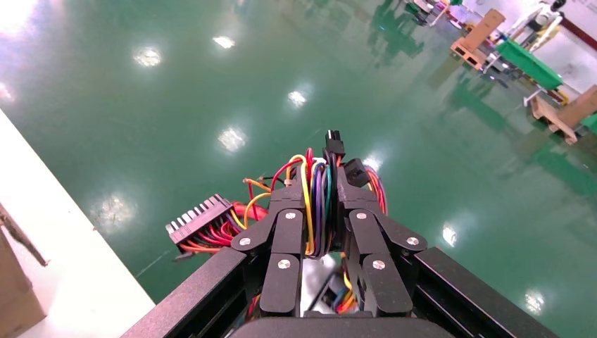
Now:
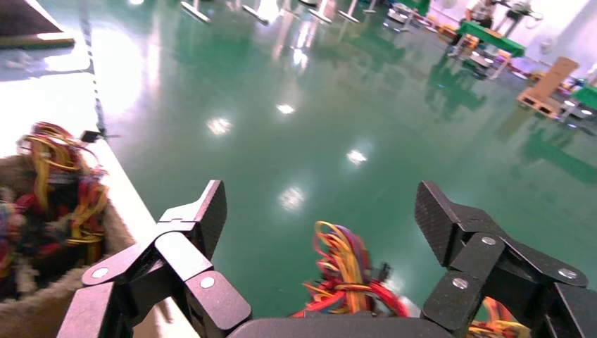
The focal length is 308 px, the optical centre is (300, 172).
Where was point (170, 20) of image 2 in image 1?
out of view
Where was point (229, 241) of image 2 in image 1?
[159, 181]
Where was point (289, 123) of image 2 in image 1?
[228, 59]
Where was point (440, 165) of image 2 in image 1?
[376, 109]
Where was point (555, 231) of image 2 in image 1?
[466, 171]
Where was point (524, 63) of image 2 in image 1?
[461, 12]
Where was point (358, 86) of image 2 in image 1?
[301, 23]
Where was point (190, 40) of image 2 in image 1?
out of view
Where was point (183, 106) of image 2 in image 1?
[98, 30]
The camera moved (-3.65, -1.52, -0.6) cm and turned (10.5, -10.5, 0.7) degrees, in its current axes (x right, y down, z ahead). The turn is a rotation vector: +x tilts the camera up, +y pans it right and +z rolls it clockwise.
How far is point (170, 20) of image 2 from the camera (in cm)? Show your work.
Match in image 1: out of view, so can't triangulate
Depth by eye ≈ 296.7 cm
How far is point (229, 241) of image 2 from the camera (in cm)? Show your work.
Match in image 1: (159, 181)
Lens distortion: small
Corrected for the turn = (159, 181) rotated by (-10.5, 10.5, -0.7) degrees = (221, 238)
Parallax in x = 221 - 229 = -8 px, too small to triangulate
Depth by eye ≈ 135.8 cm
